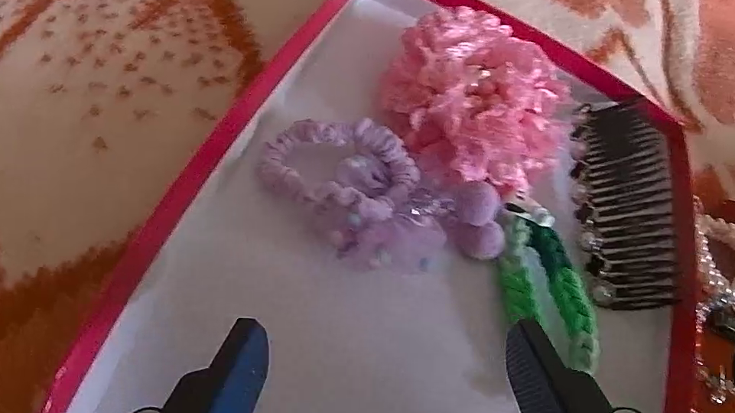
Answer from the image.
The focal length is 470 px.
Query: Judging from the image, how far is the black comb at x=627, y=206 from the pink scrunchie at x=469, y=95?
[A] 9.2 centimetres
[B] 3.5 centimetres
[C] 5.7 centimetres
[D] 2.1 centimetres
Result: A
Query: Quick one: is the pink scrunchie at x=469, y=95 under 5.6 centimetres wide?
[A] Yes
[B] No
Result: B
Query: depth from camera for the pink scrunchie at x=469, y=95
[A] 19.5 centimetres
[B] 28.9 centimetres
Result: A
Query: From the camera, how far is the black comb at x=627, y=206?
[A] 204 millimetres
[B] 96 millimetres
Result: A
